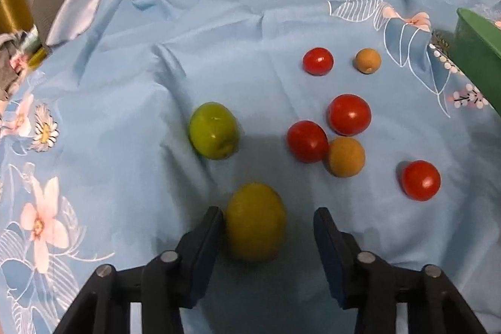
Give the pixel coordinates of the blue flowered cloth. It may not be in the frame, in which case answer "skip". (234, 22)
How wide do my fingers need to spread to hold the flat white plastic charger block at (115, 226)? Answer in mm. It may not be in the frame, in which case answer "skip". skip
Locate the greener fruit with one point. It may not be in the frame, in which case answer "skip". (213, 129)
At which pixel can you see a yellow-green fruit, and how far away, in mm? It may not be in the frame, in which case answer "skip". (255, 220), 108 millimeters
